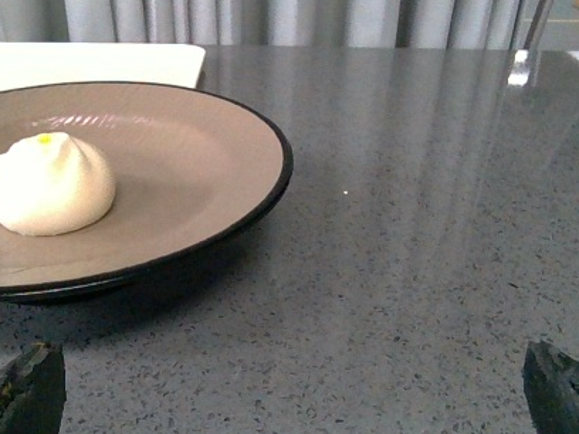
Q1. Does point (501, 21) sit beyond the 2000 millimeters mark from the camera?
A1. No

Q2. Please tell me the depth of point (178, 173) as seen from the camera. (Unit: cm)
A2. The camera is 29.9 centimeters from point (178, 173).

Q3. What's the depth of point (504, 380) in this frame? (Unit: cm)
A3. About 21.5 centimeters.

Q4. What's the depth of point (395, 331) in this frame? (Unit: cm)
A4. Around 23.6 centimeters.

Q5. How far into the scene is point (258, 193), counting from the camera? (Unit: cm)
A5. Its depth is about 23.5 centimeters.

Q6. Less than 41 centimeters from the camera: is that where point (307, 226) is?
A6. Yes

